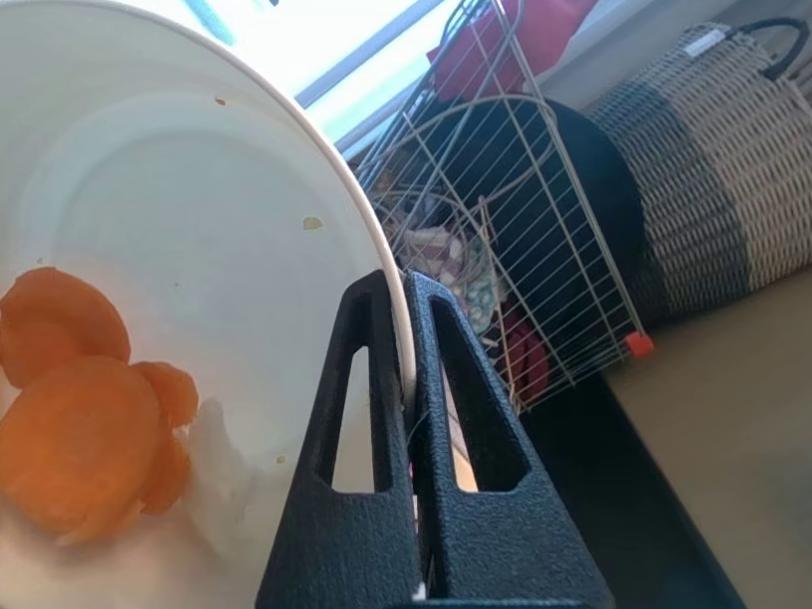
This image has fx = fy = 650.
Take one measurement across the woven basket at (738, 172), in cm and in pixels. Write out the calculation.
Actual span ≈ 36.9 cm
Opposite edges: (681, 35), (782, 277)
Span in pixels = √((782 - 681)² + (277 - 35)²) = 262 px
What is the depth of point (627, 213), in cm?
83.9
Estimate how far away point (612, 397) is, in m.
0.955
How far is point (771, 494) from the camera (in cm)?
73.3
